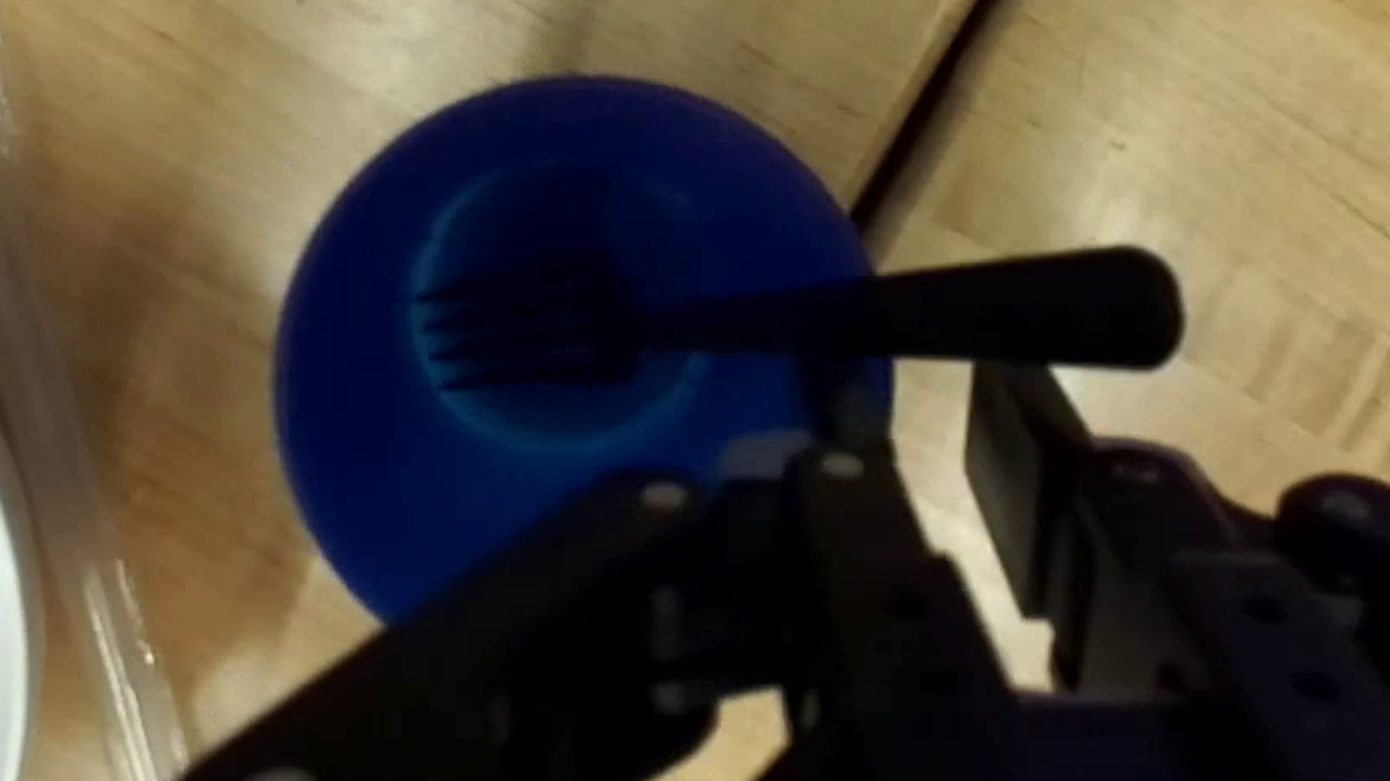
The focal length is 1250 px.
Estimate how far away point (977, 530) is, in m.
0.267
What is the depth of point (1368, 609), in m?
0.116
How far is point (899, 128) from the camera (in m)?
0.263
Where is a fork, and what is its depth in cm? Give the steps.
Pixel: (538, 320)
Endpoints: (421, 323), (1178, 299)
Span in the image = √((1178 − 421)² + (323 − 299)²) = 757 px
Actual span ≈ 10.1 cm
Depth = focal length × actual span / span in the image = 1250 × 10.1 / 757 = 16.7 cm
